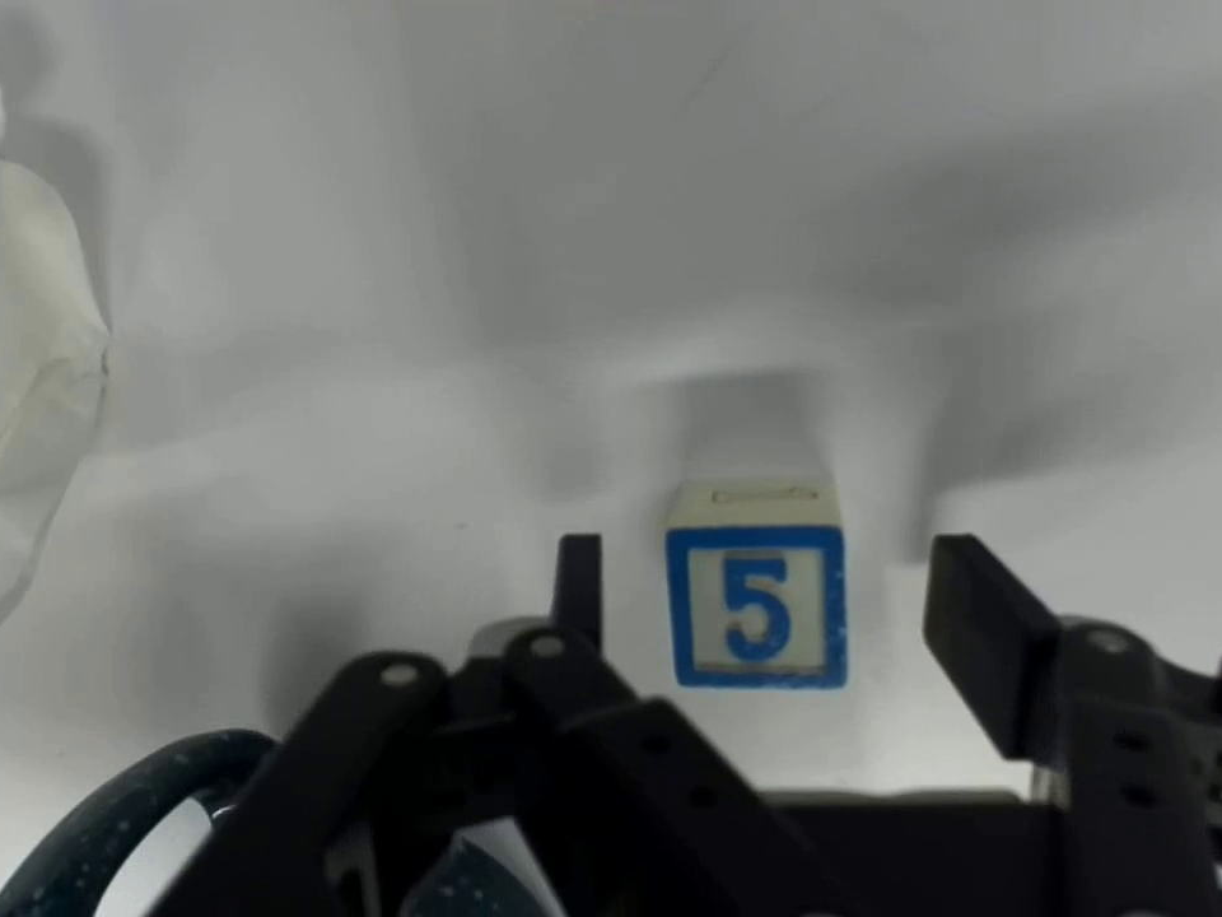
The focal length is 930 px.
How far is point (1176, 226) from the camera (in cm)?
15.9
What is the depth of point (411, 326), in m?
0.19
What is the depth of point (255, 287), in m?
0.20
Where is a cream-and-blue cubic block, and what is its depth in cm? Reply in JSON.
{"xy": [756, 539], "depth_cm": 15.5}
